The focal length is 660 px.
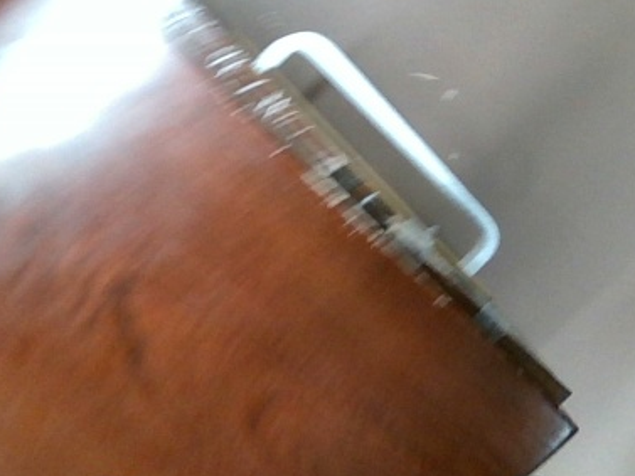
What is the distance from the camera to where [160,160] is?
293 millimetres

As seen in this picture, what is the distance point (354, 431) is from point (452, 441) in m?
0.052

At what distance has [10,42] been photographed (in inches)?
10.94

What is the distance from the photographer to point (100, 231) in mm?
301

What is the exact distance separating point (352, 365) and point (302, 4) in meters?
0.281

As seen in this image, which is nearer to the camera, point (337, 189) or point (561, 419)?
point (337, 189)

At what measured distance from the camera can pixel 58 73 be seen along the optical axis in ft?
0.926

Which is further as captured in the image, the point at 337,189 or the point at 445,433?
the point at 445,433

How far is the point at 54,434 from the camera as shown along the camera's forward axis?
0.329 metres

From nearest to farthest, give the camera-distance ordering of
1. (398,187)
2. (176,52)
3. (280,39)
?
1. (176,52)
2. (280,39)
3. (398,187)

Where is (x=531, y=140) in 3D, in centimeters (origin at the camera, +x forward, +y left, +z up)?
(50.8, -17.0, 7.7)

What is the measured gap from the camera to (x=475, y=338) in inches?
12.67

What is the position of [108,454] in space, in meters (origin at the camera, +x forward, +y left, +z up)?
(0.333, 0.104, -0.109)

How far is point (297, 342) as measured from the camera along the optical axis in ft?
1.047

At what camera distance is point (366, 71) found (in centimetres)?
49.1

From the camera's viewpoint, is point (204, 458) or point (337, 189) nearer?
point (337, 189)

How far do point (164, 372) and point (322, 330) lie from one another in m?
0.079

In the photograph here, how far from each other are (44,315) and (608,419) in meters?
0.497

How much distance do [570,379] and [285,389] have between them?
347mm

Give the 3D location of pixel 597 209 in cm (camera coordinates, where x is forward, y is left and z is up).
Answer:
(52.5, -23.1, 2.4)

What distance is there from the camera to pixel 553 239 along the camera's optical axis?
0.531m

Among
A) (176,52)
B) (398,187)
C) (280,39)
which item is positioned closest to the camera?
(176,52)

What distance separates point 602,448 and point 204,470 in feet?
1.374
